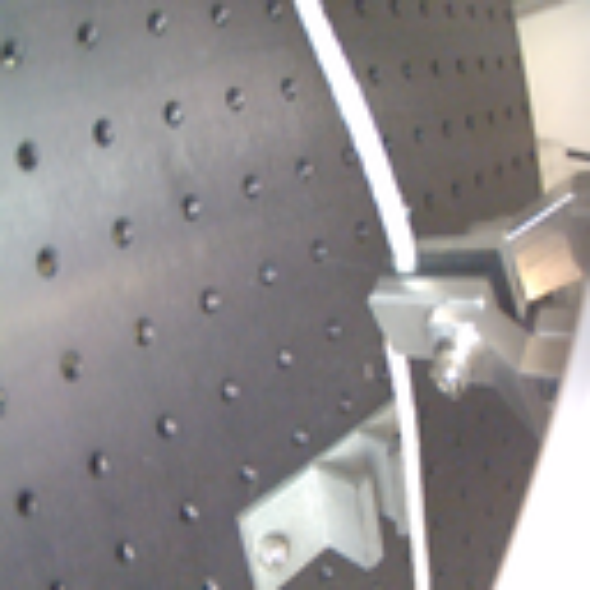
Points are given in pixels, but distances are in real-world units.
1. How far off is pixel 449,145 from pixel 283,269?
Roughly 12.0 centimetres in a straight line.
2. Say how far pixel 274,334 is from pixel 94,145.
About 8.3 centimetres.
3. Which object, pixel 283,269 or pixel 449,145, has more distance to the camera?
Pixel 449,145, I'd say.
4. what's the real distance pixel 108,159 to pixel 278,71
About 7.3 centimetres.
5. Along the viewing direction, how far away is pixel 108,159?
That's 14.4 centimetres.
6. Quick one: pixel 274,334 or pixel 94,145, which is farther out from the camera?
Pixel 274,334 is further.
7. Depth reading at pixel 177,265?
Maybe 15.9 centimetres.
